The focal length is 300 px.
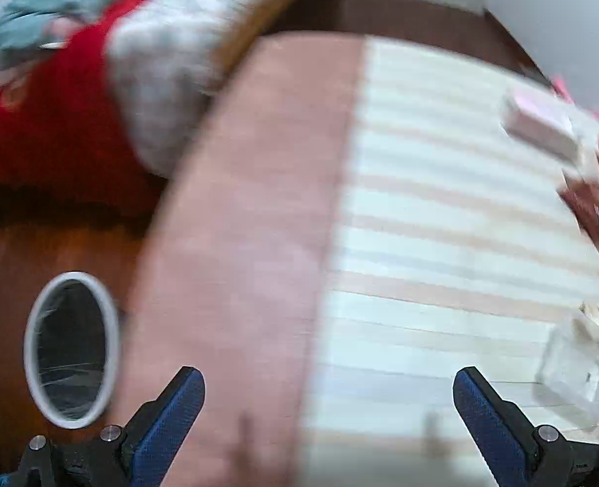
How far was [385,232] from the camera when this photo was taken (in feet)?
0.673

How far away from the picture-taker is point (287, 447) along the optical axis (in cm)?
14.6

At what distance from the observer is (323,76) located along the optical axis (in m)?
0.298

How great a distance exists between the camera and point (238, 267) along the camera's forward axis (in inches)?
7.87

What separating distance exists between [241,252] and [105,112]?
0.471 metres

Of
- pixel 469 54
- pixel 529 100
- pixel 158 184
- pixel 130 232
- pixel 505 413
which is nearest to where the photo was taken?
pixel 505 413

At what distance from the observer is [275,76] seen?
30.3cm

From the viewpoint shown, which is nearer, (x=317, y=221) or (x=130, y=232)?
(x=317, y=221)

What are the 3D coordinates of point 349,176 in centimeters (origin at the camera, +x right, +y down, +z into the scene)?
(3.8, -5.3, 23.0)

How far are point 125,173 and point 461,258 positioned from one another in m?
0.635

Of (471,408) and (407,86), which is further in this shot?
(407,86)

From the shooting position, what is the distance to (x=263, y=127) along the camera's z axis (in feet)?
0.857

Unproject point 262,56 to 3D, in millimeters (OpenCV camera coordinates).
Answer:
(-51, -238, 330)

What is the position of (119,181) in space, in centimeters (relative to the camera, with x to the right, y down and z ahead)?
(-39.6, -14.7, 57.5)

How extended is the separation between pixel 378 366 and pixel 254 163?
7.03 inches

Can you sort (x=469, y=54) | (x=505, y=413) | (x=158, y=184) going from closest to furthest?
(x=505, y=413) < (x=158, y=184) < (x=469, y=54)

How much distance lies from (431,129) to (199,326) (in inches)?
10.18

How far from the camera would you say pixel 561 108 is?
291 millimetres

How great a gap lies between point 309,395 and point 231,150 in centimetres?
20.2

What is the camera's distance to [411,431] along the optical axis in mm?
144

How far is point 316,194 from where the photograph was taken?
0.223 metres

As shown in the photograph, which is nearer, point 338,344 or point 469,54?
point 338,344

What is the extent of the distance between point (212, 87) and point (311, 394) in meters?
0.438
